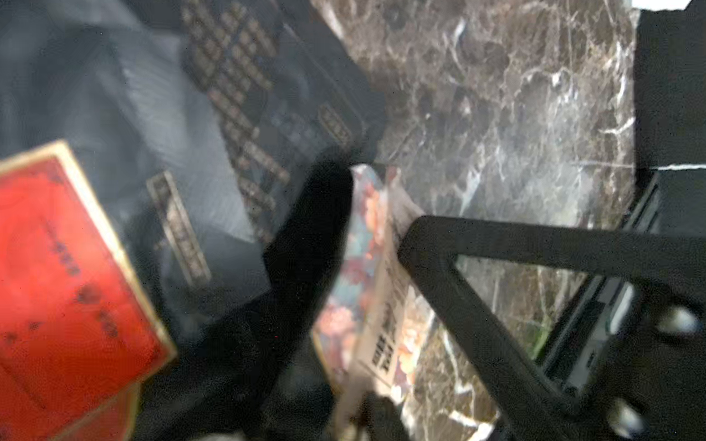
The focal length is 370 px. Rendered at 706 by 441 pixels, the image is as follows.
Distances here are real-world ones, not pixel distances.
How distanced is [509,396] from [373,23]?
96 mm

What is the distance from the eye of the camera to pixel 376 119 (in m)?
0.11

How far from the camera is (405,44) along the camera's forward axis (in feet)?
0.38

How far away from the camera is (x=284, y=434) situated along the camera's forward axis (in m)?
0.08

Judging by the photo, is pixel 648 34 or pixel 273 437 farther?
pixel 648 34

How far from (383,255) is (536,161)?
0.425 feet

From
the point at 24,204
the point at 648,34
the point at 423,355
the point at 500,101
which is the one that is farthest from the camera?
the point at 648,34

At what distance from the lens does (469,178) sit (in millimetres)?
148

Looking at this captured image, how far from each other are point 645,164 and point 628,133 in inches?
4.96

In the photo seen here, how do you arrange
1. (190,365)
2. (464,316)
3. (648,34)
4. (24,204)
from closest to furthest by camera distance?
(24,204)
(190,365)
(464,316)
(648,34)

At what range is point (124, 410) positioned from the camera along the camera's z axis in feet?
0.21

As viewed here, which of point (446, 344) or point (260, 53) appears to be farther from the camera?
point (446, 344)

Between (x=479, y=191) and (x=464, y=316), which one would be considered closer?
(x=464, y=316)

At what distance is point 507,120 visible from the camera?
0.16 metres

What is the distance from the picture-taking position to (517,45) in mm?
165

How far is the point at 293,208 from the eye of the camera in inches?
3.64

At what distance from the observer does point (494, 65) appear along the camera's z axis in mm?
153

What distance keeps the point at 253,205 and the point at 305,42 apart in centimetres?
4.0

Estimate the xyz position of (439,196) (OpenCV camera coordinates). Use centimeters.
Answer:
(3.1, -0.8, 13.6)

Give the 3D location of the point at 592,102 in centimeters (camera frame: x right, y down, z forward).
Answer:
(15.1, -7.1, 23.8)

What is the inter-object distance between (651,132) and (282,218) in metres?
0.44

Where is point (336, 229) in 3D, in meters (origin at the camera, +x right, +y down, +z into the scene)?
(-0.005, 0.002, 0.102)

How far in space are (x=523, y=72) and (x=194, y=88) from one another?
155 mm
